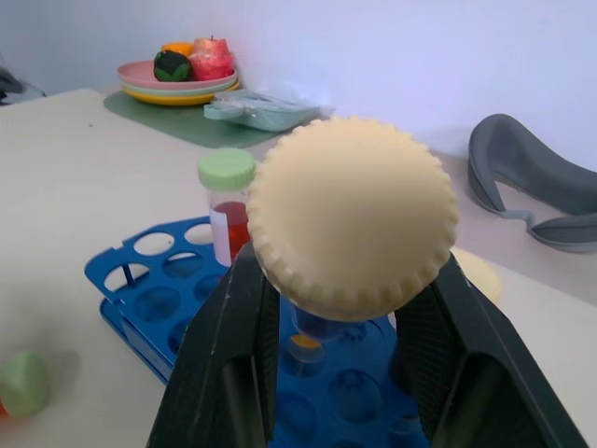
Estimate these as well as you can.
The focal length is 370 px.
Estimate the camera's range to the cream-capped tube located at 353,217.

About 6.3 centimeters.

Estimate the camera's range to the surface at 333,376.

About 18.3 centimeters.

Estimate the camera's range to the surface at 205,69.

About 66.8 centimeters.

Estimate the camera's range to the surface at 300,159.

About 6.8 centimeters.

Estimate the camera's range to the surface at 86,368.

About 23.5 centimeters.

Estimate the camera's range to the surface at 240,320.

About 6.1 centimeters.

